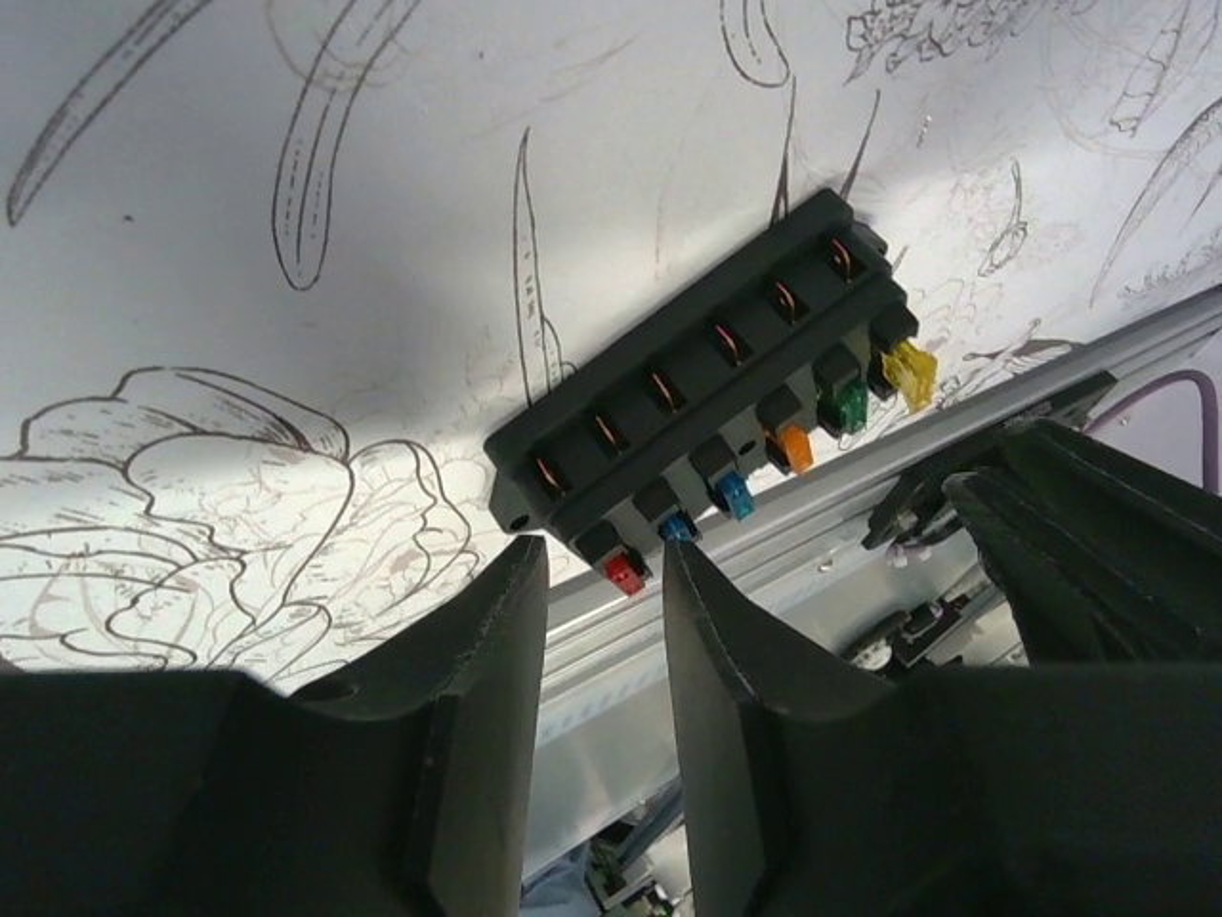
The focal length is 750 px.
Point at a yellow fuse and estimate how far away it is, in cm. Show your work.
Position in the image: (909, 367)
Endpoints: (895, 387), (934, 357)
Apparent span = √((934 − 895)² + (387 − 357)²) = 49 px
Physical span ≈ 1.1 cm
Depth = focal length × physical span / apparent span = 750 × 1.1 / 49 = 16.8 cm
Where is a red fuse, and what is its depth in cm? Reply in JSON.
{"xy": [617, 568], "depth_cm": 16.4}
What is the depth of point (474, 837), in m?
0.071
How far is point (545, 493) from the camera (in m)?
0.159
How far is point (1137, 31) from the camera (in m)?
0.183
